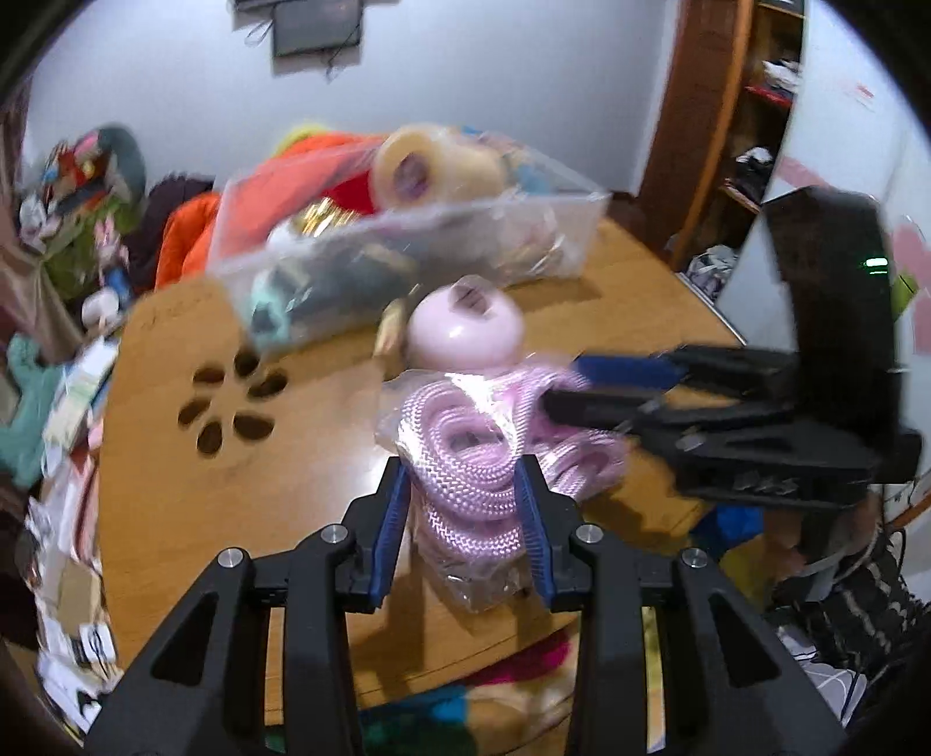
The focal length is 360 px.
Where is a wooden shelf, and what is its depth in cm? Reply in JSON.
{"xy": [727, 145], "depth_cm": 90.7}
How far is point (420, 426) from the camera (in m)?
0.123
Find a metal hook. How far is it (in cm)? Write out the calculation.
Location: (465, 331)
Opposite edges: (407, 322), (525, 326)
Span in pixels = √((525 - 407)² + (326 - 322)²) = 118 px
Physical span ≈ 6.2 cm
Distance = focal length · physical span / span in pixels = 360 · 6.2 / 118 = 18.9 cm
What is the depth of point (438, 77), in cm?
129.1
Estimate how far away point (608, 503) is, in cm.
16.4
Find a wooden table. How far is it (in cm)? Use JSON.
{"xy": [174, 495], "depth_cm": 13.6}
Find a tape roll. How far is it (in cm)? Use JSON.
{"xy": [433, 169], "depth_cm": 17.7}
